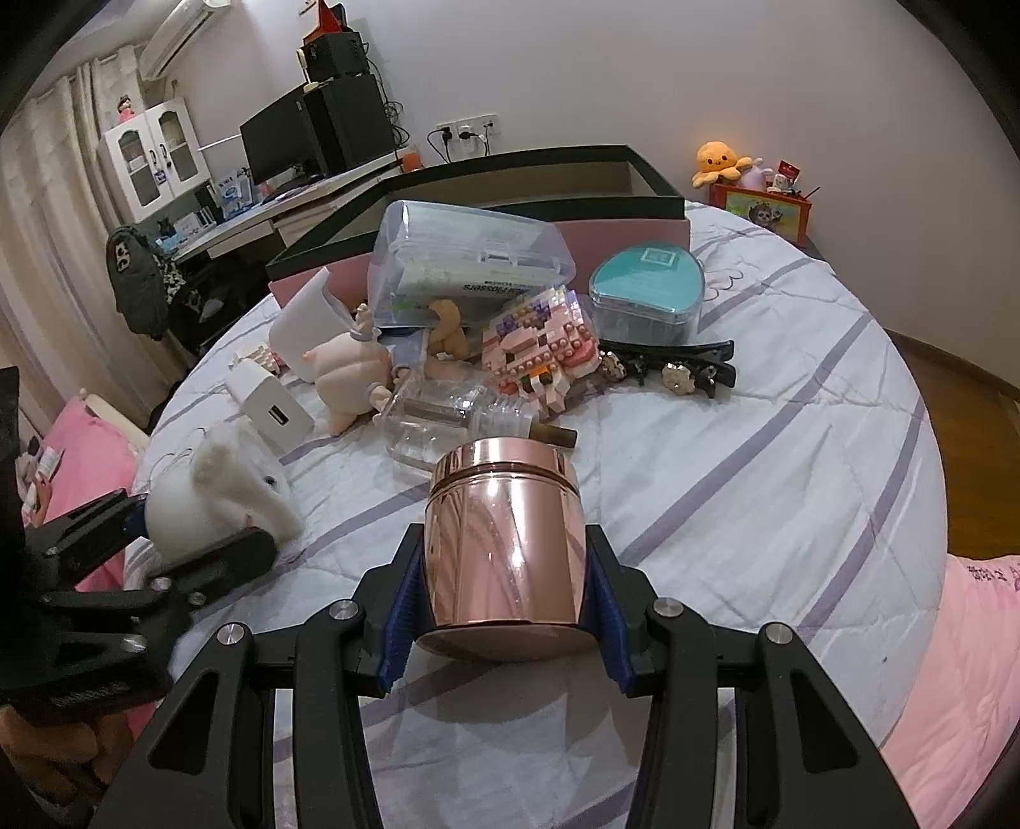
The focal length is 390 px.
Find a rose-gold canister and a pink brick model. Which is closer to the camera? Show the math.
Rose-gold canister: at (504, 519), depth ~ 9.0 cm
Pink brick model: at (543, 344), depth ~ 15.6 cm
Depths: 9.0 < 15.6
Closer to the camera: rose-gold canister
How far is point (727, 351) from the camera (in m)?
0.15
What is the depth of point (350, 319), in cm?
21.4
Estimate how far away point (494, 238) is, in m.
0.16
